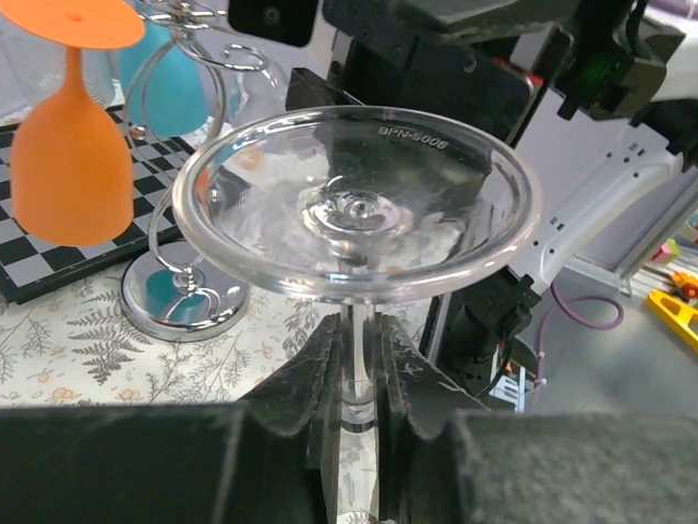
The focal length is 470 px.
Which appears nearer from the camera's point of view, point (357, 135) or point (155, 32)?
point (357, 135)

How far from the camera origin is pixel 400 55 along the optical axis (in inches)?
7.39

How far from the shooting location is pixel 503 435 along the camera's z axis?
32 millimetres

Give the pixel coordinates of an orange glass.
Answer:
(70, 164)

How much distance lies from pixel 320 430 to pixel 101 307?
53.8cm

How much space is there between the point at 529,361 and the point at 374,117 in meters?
0.539

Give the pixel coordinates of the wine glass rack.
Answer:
[179,297]

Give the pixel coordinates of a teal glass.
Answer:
(168, 93)

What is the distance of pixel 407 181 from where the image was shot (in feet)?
0.484

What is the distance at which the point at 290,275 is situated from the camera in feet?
0.371

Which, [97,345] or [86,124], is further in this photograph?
[97,345]

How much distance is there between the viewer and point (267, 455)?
0.142 feet

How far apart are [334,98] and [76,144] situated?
0.218 metres

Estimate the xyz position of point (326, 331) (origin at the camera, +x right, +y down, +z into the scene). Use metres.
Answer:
(-0.006, 0.018, 0.125)

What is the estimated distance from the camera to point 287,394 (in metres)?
0.083

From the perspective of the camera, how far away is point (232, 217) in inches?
5.16

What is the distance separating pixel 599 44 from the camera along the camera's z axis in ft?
0.825

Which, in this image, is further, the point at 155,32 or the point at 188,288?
the point at 188,288

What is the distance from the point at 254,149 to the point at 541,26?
9.6 centimetres

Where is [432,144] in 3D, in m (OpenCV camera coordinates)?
(0.028, -0.039, 0.157)
